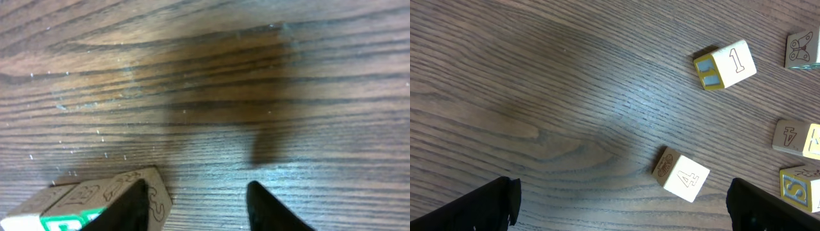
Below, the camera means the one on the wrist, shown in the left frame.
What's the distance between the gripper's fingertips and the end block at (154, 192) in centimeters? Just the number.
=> 3.4
